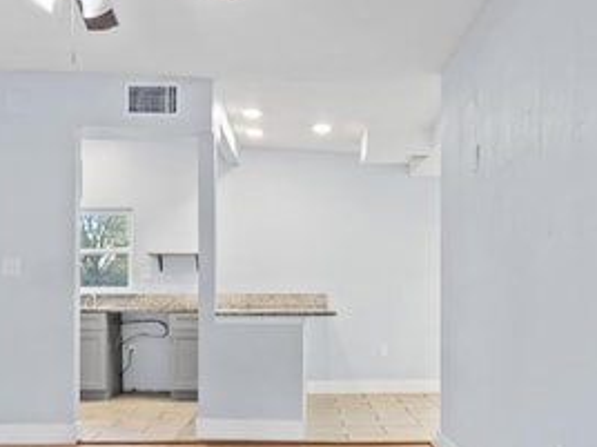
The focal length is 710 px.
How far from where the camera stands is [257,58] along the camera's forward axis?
4.53 meters

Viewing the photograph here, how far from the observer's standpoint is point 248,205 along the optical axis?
753 cm

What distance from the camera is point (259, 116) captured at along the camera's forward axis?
6088 mm

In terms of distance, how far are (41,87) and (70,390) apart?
2.07 metres

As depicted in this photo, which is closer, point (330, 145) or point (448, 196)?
point (448, 196)

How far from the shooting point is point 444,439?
4.15 metres

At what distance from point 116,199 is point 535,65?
5359 mm

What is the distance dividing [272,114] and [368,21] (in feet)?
7.16

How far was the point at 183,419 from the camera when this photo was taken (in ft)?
18.1

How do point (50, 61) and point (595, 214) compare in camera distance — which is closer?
point (595, 214)

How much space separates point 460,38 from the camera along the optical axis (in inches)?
161

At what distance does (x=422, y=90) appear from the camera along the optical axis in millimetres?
5156

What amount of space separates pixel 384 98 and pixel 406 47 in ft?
3.65

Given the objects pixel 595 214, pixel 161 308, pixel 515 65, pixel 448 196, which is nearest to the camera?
pixel 595 214

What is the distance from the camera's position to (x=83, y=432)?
489 centimetres

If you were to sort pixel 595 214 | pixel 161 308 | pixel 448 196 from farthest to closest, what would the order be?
1. pixel 161 308
2. pixel 448 196
3. pixel 595 214

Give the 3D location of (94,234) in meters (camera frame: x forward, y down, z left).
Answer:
(7.38, 0.13, 2.16)

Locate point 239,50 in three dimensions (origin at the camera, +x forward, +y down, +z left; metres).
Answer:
(4.36, -1.03, 0.36)

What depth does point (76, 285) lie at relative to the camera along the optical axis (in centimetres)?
471

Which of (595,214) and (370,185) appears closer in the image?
(595,214)

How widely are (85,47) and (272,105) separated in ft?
5.68

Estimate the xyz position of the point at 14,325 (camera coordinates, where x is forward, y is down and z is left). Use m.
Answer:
(4.63, 0.69, 1.92)

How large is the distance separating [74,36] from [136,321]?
11.5 feet
